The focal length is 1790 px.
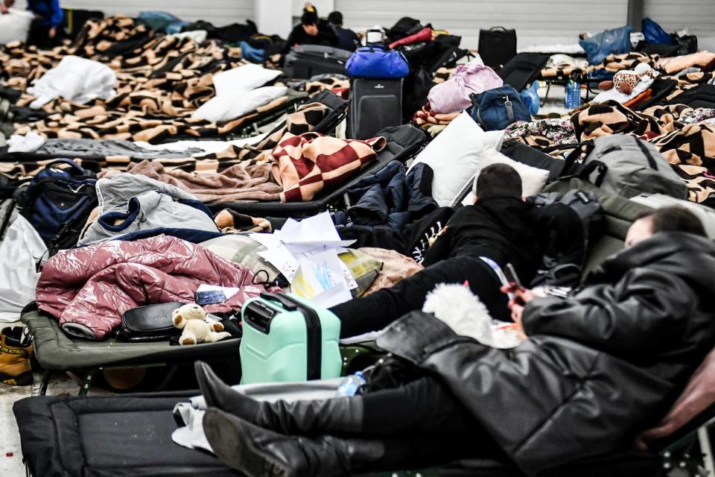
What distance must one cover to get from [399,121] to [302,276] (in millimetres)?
5525

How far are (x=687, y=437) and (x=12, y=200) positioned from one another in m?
7.23

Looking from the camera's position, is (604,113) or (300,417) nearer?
(300,417)

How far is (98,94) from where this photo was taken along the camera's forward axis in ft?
57.5

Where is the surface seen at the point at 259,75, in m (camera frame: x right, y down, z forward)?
(-0.91, -1.51, 16.64)

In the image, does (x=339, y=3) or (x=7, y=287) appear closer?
(x=7, y=287)

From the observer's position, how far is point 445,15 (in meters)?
25.1

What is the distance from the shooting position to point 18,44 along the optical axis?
20.9m

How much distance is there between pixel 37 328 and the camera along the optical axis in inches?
281

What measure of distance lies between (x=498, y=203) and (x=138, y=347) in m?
1.47

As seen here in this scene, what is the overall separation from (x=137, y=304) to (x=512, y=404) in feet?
10.1

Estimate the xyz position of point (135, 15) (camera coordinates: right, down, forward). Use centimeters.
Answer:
(-301, -303, 2433)

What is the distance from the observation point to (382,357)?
19.3 ft

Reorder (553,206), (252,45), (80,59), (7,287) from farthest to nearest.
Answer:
(252,45), (80,59), (7,287), (553,206)

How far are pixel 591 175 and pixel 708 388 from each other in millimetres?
2965

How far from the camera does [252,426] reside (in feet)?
15.1

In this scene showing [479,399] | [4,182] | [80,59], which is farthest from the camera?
[80,59]

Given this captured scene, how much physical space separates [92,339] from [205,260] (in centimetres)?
91

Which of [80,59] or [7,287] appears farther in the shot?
[80,59]

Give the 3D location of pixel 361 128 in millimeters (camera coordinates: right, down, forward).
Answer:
(30, -793, 12953)

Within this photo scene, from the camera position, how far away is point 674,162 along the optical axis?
364 inches

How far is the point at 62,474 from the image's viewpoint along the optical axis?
5152 mm

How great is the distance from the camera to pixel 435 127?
12.3m
